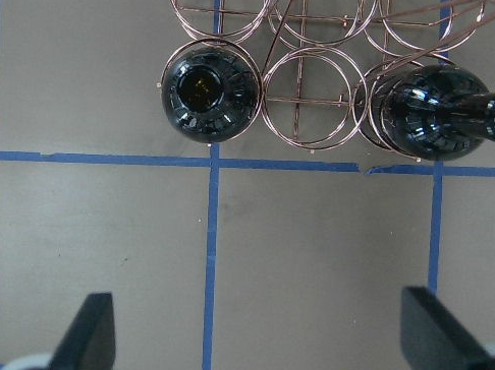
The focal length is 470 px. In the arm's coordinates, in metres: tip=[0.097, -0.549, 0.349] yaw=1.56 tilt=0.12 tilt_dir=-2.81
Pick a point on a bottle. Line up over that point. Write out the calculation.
Bottle: at (433, 111)
Where the gripper would land: (245, 186)
Error right in the image ~ 0.127 m
Error up in the image ~ 0.070 m
Image right, in the arm's axes = (cos(yaw), sin(yaw)) = (cos(1.56), sin(1.56)) = (0.011, 1.000)
Image up, in the arm's axes = (-sin(yaw), cos(yaw)) = (-1.000, 0.011)
Move = error right * image right + error up * image up = 0.127 * (0.011, 1.000) + 0.070 * (-1.000, 0.011) = (-0.069, 0.128) m
Goal = tip + move = (0.097, -0.549) + (-0.069, 0.128) = (0.028, -0.421) m
Distance to move = sqrt((-0.069)**2 + 0.128**2) = 0.145 m
Lined up already (within 0.02 m)? 0.145 >= 0.02, so no
